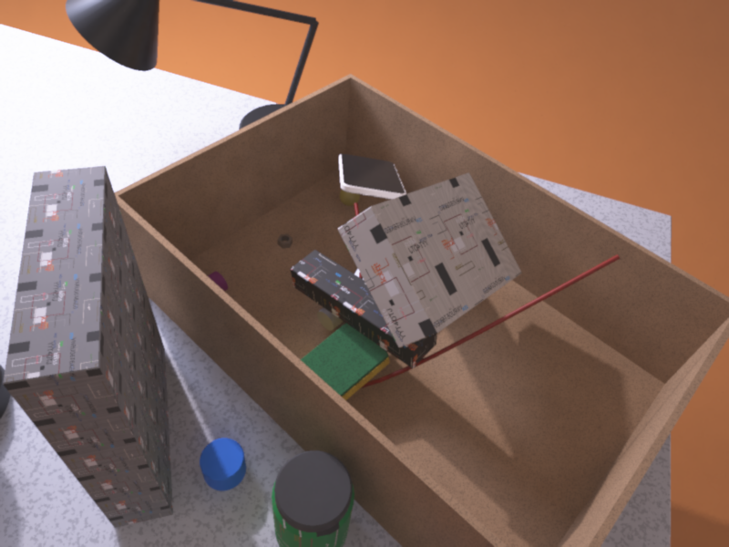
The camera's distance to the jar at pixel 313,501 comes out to 517 mm.
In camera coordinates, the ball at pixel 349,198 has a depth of 907 mm.
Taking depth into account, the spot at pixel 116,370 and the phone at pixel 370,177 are 397 mm apart.
